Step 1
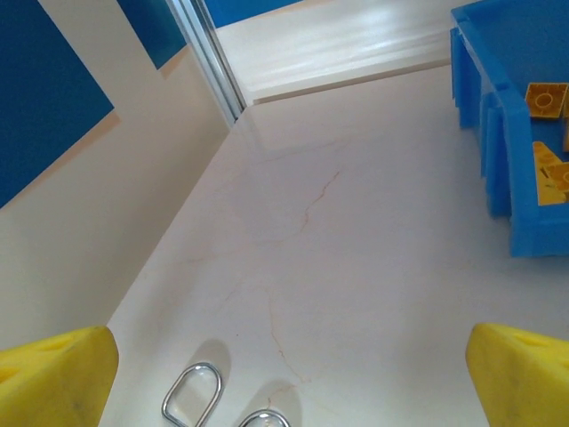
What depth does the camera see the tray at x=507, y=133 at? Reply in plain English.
Its depth is about 20.3 cm.
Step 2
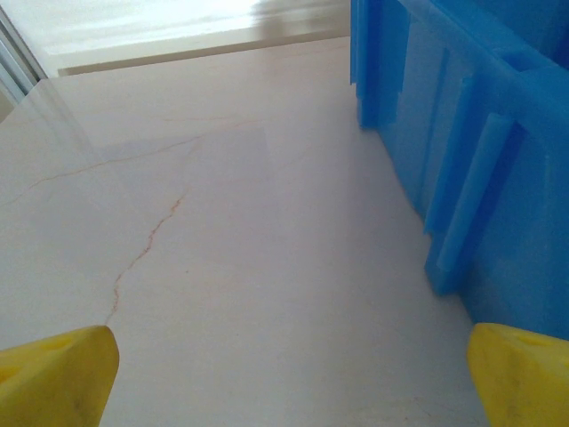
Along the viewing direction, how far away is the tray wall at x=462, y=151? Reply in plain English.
About 11.5 cm.
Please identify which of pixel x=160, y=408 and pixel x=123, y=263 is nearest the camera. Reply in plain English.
Pixel x=160, y=408 is nearer the lens.
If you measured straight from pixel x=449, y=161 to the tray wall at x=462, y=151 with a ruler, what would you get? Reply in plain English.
Roughly 0.7 cm in a straight line.
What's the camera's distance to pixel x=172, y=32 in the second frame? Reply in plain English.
I'd estimate 39.5 cm.
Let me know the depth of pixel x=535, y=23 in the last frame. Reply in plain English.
That's 22.9 cm.
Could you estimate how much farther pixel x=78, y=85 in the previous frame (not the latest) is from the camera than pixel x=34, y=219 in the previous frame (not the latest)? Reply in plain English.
My estimate is 5.0 cm.
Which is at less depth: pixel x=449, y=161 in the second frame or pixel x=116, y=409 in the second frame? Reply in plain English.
Should be pixel x=449, y=161 in the second frame.
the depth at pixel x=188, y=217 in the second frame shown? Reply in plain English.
I'd say 22.3 cm.
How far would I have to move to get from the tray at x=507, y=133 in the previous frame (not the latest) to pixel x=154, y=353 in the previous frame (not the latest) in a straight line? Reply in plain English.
About 31.2 cm.
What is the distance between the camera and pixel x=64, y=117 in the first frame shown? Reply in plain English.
36.5 cm or so.
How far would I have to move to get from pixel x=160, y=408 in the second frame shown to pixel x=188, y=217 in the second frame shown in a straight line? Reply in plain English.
Somewhere around 11.0 cm.
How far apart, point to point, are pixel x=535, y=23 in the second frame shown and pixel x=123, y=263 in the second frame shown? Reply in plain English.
It comes to 30.4 cm.
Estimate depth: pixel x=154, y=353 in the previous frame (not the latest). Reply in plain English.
Around 30.1 cm.
